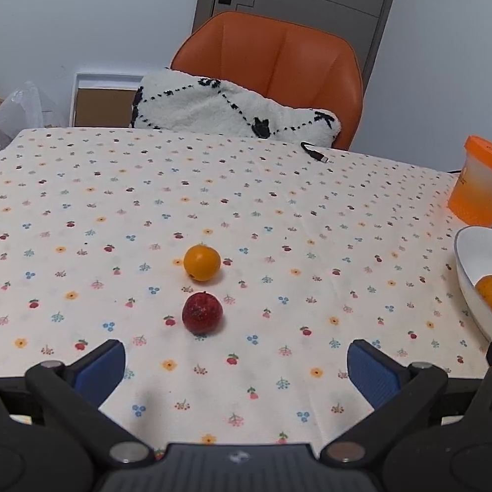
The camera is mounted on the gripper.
Q1. Ignore everything else; how wide is the small orange fruit at (202, 262) (centimeters)?
A1. 2.6 cm.

Q2. Quick one: depth of the red fruit at (202, 312) (centimeters)?
A2. 21.6 cm.

Q3. Guess how far the small orange fruit at (202, 262) is from the lens. Report lengths in centimeters.
A3. 25.0 cm.

